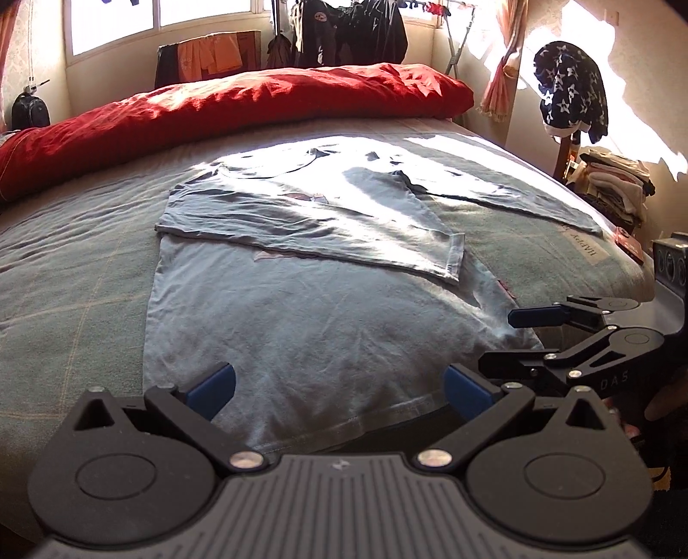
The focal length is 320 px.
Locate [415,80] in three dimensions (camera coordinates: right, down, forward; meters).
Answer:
(0.270, -0.755, 0.952)

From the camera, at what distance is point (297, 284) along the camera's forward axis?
0.33 meters

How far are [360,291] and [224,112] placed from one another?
0.71 meters

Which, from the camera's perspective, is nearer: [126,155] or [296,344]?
[296,344]

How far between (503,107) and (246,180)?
6.644 ft

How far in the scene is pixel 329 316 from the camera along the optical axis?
11.60 inches

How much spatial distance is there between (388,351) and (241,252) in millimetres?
206

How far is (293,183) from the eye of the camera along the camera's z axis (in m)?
0.50

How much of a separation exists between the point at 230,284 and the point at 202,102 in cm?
68.9

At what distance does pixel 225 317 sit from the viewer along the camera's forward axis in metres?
0.29

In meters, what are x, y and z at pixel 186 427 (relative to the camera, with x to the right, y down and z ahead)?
(-0.038, 0.034, 0.067)

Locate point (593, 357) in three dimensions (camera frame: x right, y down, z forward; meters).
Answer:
(0.138, 0.036, 0.132)

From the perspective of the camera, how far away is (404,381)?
0.26m

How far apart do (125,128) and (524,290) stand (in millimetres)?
963

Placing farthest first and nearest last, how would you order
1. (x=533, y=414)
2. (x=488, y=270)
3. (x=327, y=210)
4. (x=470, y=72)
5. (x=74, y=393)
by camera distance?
1. (x=470, y=72)
2. (x=327, y=210)
3. (x=488, y=270)
4. (x=74, y=393)
5. (x=533, y=414)

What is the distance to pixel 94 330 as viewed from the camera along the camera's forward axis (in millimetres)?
267

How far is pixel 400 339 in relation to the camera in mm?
282

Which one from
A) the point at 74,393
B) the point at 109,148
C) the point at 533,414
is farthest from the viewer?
the point at 109,148

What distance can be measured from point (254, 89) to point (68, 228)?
2.030 ft

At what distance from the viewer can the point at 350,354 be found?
26.9cm

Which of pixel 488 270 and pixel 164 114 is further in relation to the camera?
pixel 164 114

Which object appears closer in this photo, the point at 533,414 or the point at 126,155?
the point at 533,414

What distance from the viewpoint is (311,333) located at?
0.28m
